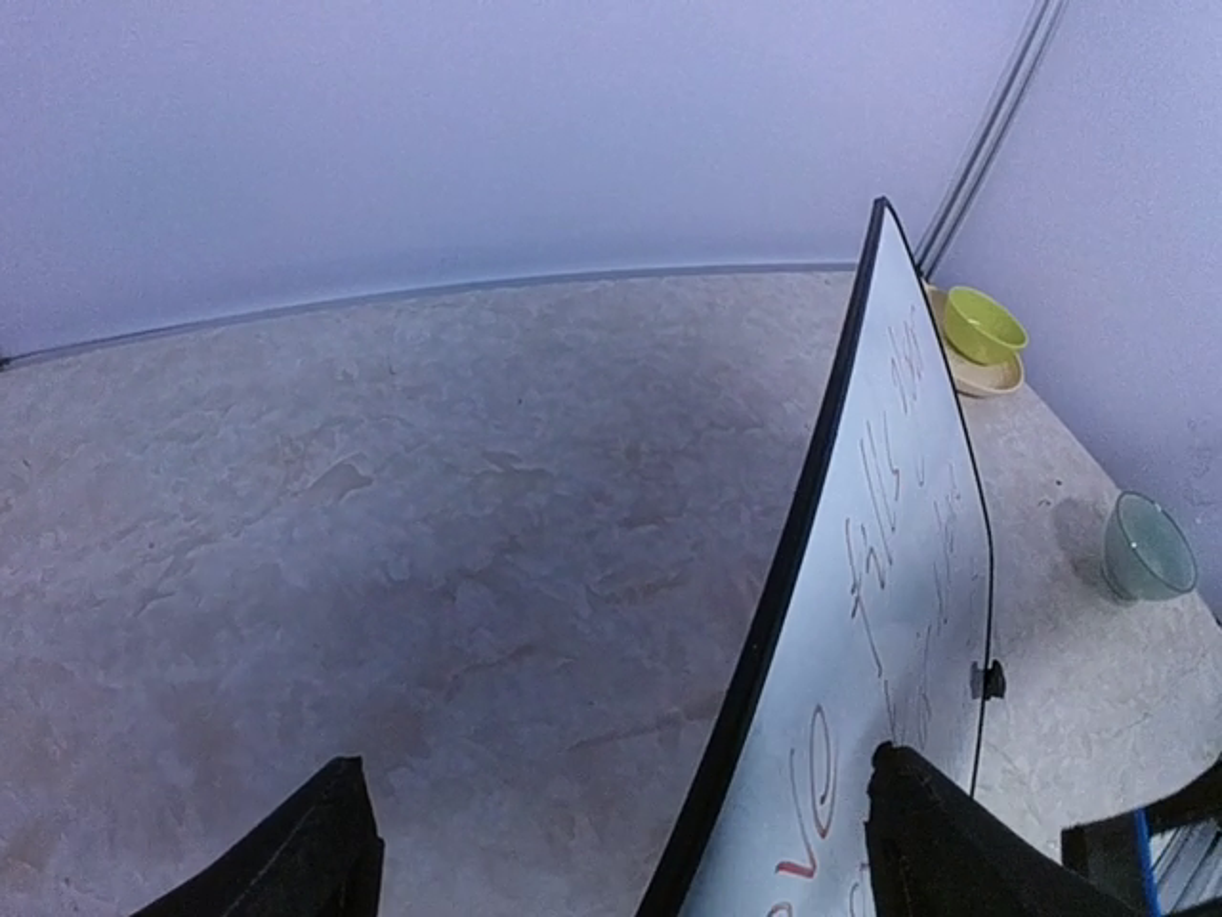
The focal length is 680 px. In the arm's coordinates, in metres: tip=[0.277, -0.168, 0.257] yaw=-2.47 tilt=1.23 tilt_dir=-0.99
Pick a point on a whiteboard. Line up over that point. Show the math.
Whiteboard: at (867, 639)
Going straight down, the gripper lands: below the image
Offset right in the image ≈ 0.093 m
Offset up in the image ≈ 0.064 m
Image right, in the arm's axes = (cos(yaw), sin(yaw)) = (cos(-2.47), sin(-2.47)) = (-0.783, -0.622)
Image up, in the arm's axes = (-sin(yaw), cos(yaw)) = (0.622, -0.783)
Move = offset right × image right + offset up × image up = 0.093 × (-0.783, -0.622) + 0.064 × (0.622, -0.783) = (-0.033, -0.108) m
New position = tip + move = (0.277, -0.168) + (-0.033, -0.108) = (0.244, -0.276) m
Length of the move = √((-0.033)² + (-0.108)²) = 0.113 m
Already lined up (within 0.02 m)? 0.113 ≥ 0.02, so no
